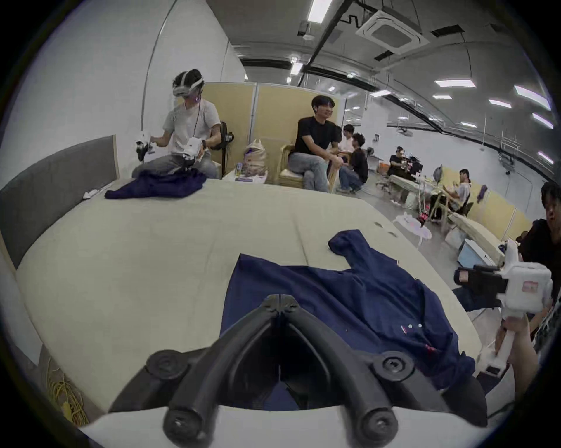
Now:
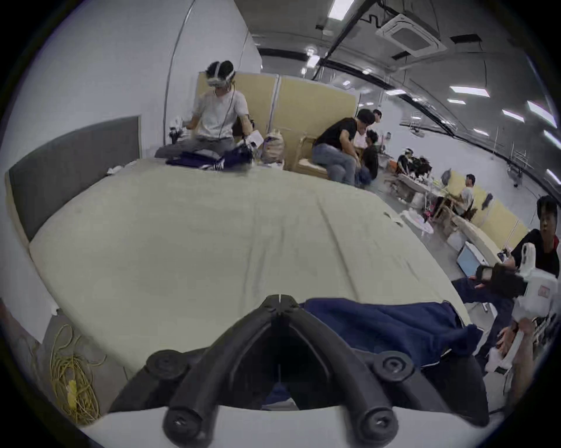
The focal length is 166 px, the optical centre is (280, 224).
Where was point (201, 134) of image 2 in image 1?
[175, 151]
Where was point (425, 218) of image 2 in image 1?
[421, 222]
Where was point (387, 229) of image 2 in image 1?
[378, 244]
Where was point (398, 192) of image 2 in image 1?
[391, 194]
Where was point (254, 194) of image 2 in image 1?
[217, 216]
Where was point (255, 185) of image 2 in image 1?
[222, 205]
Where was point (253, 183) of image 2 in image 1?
[220, 202]
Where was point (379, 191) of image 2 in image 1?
[370, 195]
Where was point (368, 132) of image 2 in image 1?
[355, 136]
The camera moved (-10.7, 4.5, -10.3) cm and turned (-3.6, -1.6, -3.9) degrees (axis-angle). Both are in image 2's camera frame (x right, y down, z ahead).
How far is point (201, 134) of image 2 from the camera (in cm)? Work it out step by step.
In image 1: (175, 151)
Lens distortion: too large to triangulate
Depth ≈ 120.2 cm
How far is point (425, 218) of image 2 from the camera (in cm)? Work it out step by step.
In image 1: (421, 222)
Lens distortion: too large to triangulate
Depth ≈ 96.2 cm
